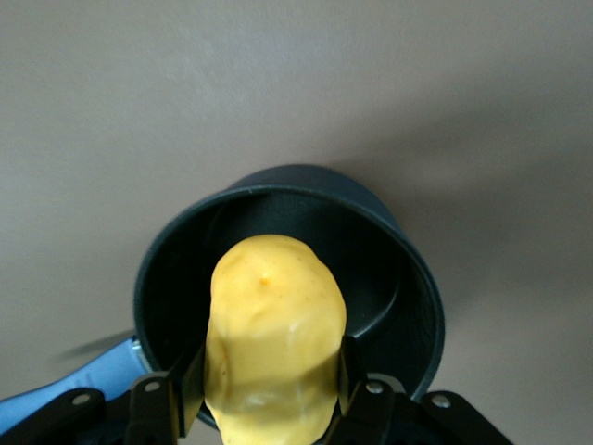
Camera-to-potato seen at 270,342 range (metres)? No need to be exact.
Answer: roughly 0.13 metres
please estimate depth for pixel 233,351
Report lengths in metres. No need to be exact.
Answer: roughly 0.13 metres
Please give distance of the potato seen at 270,342 from the pot seen at 389,268. Report lengths in metres. No need to be exact.
Answer: roughly 0.16 metres
Quick one: depth of the pot seen at 389,268 (metres)? No need to be exact.
Answer: roughly 0.27 metres
What's the z-distance of pixel 387,327 from the camera (metres)? No need to be exact.
Answer: roughly 0.26 metres
the depth at pixel 501,209 (metres)? No need to be exact.
Answer: roughly 0.24 metres
need distance pixel 215,115 to pixel 172,372
Report lengths in metres. No need to be exact.
Answer: roughly 0.18 metres
